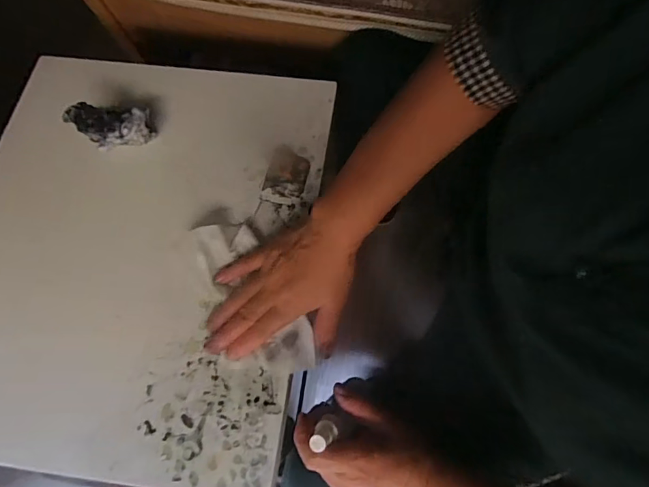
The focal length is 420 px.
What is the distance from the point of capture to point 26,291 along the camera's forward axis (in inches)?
19.66

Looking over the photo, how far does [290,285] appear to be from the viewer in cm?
40.7

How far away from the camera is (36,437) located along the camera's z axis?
1.446 feet

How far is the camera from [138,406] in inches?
17.15

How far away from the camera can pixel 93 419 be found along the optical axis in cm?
43.9

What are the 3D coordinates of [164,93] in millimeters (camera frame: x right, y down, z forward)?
(-196, -186, 517)

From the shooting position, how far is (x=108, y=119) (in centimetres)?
46.7

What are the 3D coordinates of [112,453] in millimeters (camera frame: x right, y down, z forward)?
(-190, 186, 427)

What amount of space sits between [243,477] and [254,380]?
79 mm

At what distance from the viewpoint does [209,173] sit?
492 millimetres

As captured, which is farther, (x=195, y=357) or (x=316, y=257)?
(x=195, y=357)

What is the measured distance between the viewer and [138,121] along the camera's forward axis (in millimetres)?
481

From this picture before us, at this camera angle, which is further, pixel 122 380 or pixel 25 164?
pixel 25 164

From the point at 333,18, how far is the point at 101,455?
0.563 m

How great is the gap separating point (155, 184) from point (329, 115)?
21.4cm

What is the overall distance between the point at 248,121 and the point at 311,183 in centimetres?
11.2

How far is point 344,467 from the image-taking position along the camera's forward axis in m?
0.384

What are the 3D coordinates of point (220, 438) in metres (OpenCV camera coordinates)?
(-0.093, 0.175, 0.421)

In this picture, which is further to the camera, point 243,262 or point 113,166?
point 113,166

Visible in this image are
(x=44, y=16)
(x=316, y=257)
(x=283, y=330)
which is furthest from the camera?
(x=44, y=16)

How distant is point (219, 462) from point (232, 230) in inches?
8.42

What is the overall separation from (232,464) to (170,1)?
1.978ft

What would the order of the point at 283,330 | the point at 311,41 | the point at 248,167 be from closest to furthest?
the point at 283,330 < the point at 248,167 < the point at 311,41
